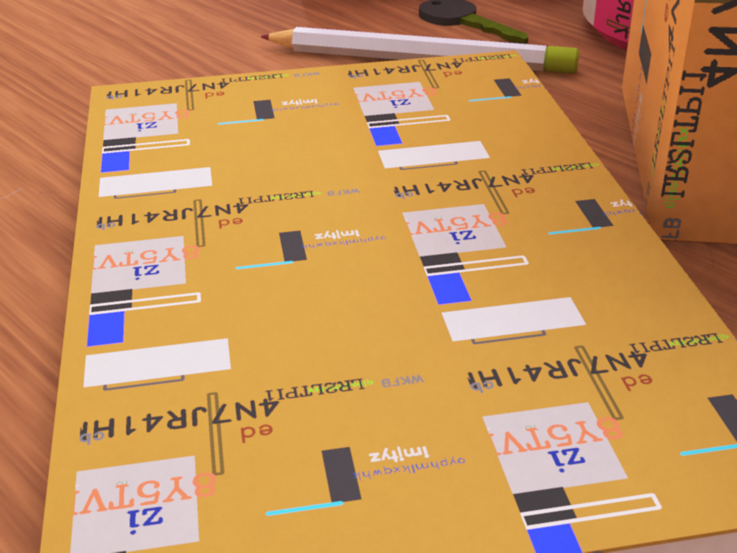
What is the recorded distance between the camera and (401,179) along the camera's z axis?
0.880ft

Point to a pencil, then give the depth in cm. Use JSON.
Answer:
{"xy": [419, 47], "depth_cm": 36.3}

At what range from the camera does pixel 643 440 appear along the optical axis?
0.615ft

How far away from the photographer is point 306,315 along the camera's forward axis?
22.0cm

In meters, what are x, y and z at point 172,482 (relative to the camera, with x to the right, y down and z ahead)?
(-0.035, 0.037, 0.181)

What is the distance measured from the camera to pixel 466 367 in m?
0.205

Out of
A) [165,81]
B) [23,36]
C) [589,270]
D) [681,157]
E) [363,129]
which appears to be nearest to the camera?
[589,270]

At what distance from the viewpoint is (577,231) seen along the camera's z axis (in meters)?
0.246

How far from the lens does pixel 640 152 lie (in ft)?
0.974

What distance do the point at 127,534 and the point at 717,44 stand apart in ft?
0.558

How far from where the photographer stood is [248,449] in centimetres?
18.7

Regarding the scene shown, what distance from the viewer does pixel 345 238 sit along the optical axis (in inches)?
9.65

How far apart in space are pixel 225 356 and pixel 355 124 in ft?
0.355

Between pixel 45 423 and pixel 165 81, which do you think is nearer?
pixel 45 423

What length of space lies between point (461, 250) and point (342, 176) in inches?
1.84

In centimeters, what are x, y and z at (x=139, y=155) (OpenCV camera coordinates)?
(-6.4, -3.4, 28.1)

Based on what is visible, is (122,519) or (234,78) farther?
(234,78)

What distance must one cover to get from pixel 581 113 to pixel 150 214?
0.152m
